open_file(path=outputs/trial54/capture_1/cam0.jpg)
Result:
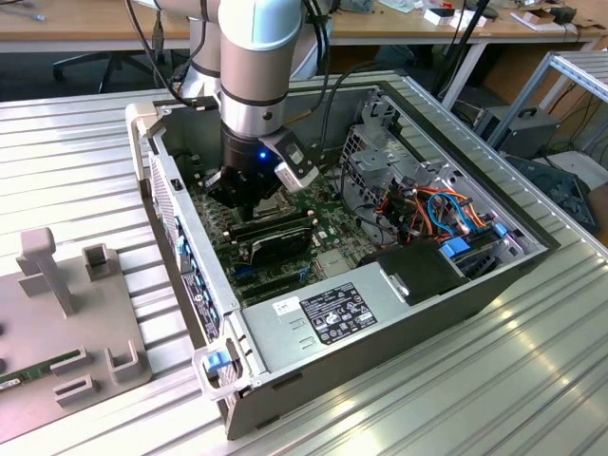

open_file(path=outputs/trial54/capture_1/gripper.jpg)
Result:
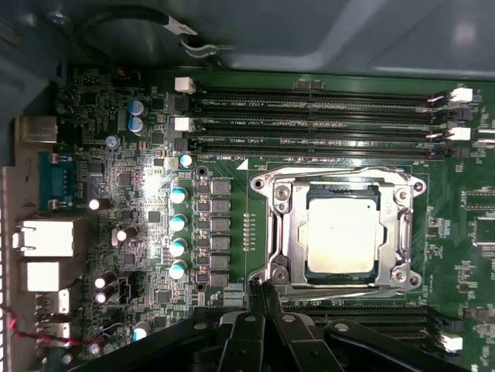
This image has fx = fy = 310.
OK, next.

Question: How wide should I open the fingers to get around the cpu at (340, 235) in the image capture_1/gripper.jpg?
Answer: In reality, the cpu at (340, 235) in the image capture_1/gripper.jpg is 4.2 cm wide.

